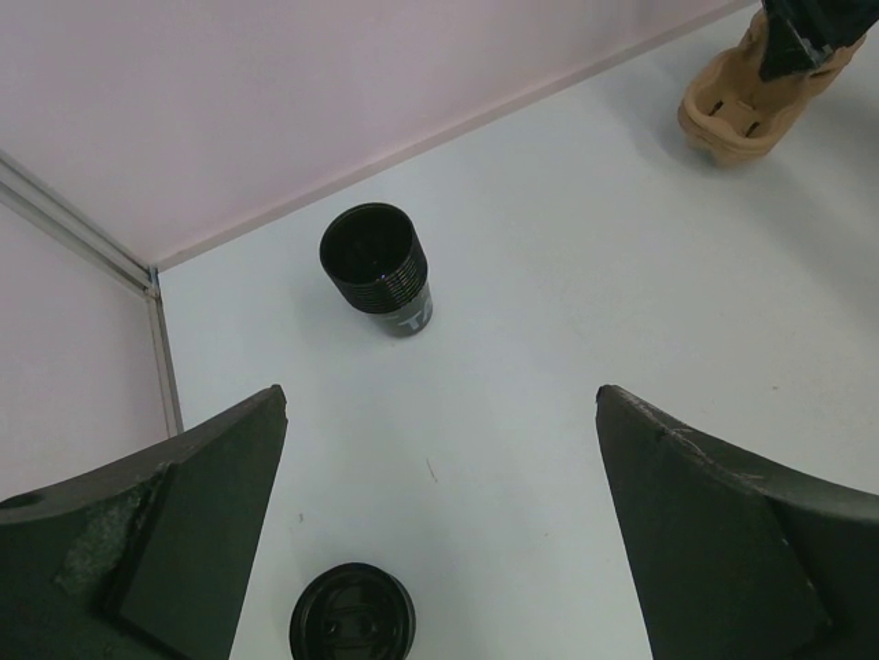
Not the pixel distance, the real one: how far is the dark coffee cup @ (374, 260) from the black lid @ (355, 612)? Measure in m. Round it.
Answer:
approx. 0.32m
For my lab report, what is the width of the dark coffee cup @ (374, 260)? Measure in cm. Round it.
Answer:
approx. 8cm
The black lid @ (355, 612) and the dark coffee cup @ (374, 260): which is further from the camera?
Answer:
the dark coffee cup
